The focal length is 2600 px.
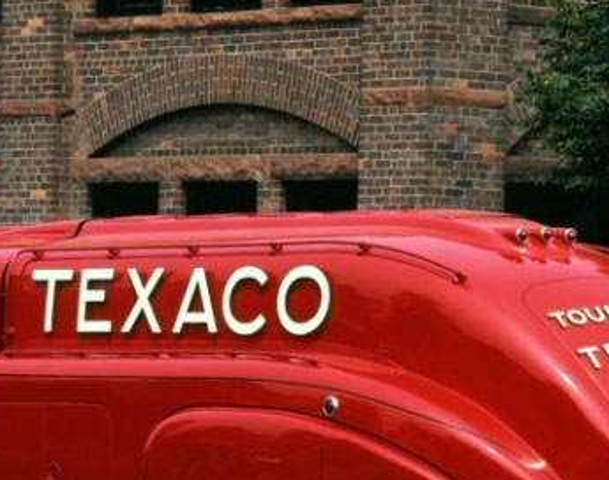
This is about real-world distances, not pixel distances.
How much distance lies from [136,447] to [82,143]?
1130 cm

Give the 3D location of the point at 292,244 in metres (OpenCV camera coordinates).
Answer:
(-0.07, 0.02, 13.73)

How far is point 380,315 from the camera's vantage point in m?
13.2

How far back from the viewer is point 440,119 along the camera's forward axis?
22251mm

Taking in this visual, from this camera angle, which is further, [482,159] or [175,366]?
[482,159]

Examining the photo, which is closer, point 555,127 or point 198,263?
point 198,263

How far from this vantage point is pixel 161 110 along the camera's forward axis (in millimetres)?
24366

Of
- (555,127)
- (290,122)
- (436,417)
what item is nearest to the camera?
(436,417)

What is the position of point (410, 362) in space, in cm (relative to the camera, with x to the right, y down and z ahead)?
(53, 62, 1309)

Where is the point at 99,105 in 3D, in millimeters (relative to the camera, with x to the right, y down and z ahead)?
(-1959, -1292, 24887)

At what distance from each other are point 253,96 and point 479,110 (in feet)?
7.57

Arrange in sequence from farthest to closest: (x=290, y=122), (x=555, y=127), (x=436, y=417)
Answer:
(x=290, y=122), (x=555, y=127), (x=436, y=417)

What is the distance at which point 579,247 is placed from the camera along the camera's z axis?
1404cm

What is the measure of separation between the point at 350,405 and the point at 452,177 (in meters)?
9.39

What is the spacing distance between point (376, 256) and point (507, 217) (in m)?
0.94

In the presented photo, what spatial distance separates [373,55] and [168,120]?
2676 mm

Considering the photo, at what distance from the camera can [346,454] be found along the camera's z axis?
12964mm

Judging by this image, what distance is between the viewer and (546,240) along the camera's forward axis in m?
13.8

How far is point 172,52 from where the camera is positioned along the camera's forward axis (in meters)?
24.3

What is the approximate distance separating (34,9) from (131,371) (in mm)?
11691

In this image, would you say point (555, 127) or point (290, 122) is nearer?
point (555, 127)

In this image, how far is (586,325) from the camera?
13082 millimetres

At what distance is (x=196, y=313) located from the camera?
14.0 m
